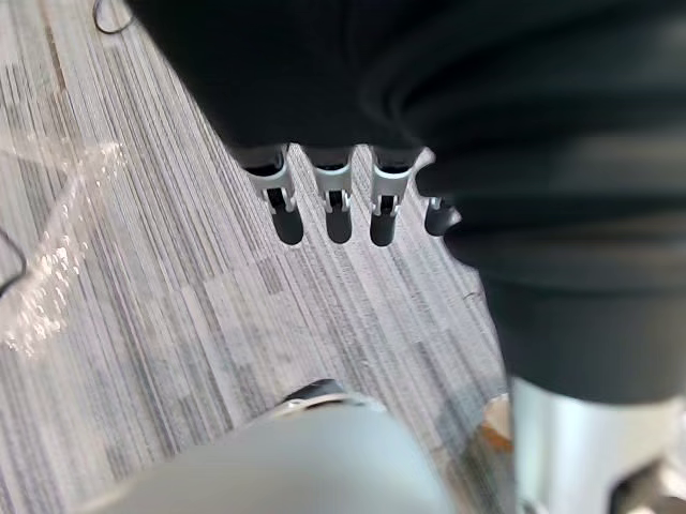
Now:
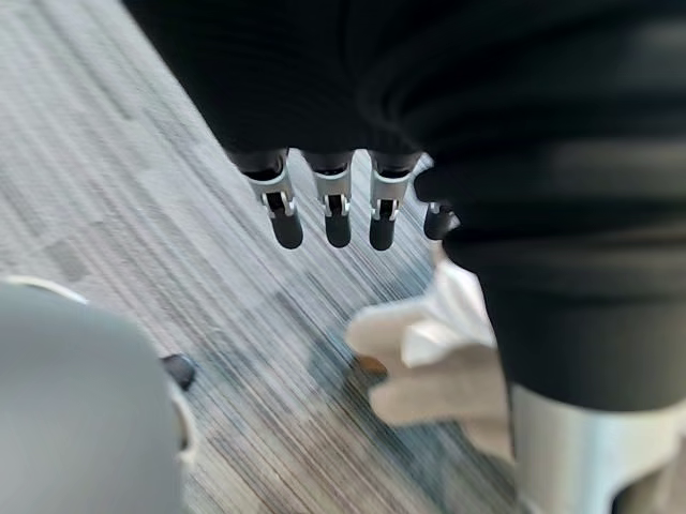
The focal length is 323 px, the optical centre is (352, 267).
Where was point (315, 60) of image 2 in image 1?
on the gripper
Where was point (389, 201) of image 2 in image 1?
on the gripper
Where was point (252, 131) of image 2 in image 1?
on the gripper
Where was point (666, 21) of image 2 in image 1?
on the gripper
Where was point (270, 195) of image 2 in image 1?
on the gripper
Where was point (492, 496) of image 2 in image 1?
out of view
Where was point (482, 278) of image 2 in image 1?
on the gripper
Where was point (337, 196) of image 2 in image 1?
on the gripper
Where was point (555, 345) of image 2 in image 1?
on the gripper
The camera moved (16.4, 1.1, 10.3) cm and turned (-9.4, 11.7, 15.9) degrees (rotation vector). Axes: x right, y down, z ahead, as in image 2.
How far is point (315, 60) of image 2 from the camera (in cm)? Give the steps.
In image 1: it moves with the camera, so can't triangulate
Depth ≈ 6.0 cm
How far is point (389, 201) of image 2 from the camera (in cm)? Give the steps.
In image 1: it moves with the camera, so can't triangulate
Depth ≈ 15.3 cm
